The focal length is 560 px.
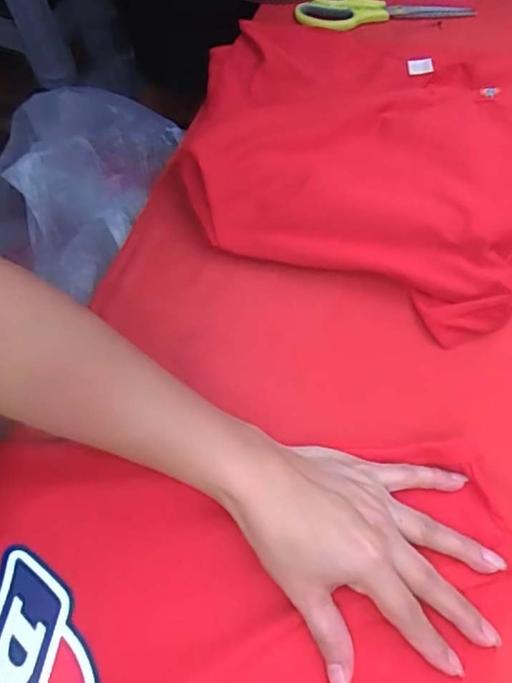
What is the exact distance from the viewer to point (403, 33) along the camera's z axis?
1.700 feet

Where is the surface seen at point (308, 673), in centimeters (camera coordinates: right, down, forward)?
(3.1, 18.4, 33.8)

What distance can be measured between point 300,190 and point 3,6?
4.423ft

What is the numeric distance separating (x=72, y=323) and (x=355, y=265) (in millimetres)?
203

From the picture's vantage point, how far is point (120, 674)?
0.347 meters

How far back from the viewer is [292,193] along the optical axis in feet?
1.397

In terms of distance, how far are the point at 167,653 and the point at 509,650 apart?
19.4 cm

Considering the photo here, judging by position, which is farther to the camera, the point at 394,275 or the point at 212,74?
the point at 212,74

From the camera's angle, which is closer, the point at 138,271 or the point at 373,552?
the point at 373,552

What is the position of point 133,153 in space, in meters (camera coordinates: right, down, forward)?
(-0.151, -0.233, 0.684)

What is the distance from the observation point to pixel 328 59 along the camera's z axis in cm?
47.6

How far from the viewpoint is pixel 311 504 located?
324 millimetres

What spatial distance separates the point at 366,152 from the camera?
42.9 centimetres

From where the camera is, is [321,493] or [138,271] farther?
[138,271]

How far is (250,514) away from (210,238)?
21.0cm

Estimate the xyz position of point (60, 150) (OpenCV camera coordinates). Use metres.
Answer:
(-0.221, -0.218, 0.635)

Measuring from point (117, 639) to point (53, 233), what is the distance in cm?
43.1

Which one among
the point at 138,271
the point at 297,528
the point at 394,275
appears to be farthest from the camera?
the point at 138,271

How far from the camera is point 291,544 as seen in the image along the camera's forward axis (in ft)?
1.054

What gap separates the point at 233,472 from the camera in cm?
32.3

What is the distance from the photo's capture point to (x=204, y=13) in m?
1.002

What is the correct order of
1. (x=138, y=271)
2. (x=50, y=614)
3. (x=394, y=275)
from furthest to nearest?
(x=138, y=271)
(x=394, y=275)
(x=50, y=614)

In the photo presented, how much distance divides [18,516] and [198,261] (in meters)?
0.207
